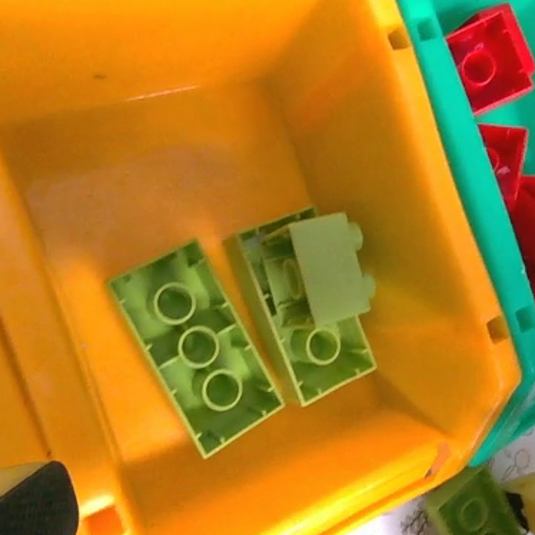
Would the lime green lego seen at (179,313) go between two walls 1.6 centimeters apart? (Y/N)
N
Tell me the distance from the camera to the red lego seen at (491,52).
21.3 centimeters
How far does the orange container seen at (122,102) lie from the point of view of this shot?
19.6 centimeters
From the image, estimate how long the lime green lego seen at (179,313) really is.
6.2 centimeters
